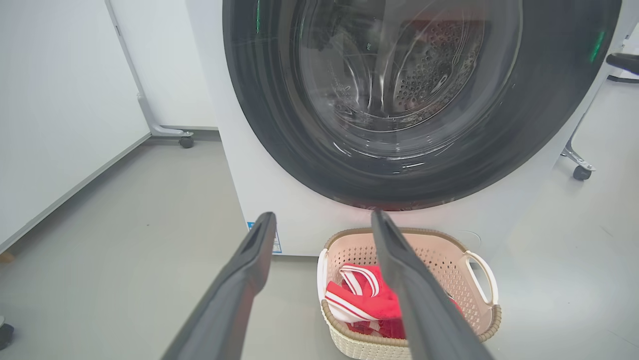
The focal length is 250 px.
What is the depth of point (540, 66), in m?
0.291
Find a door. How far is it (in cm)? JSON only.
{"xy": [280, 125], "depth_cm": 37.7}
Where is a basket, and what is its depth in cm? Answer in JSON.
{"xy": [449, 265], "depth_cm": 47.1}
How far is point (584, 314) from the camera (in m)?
0.470
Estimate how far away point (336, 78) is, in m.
0.386
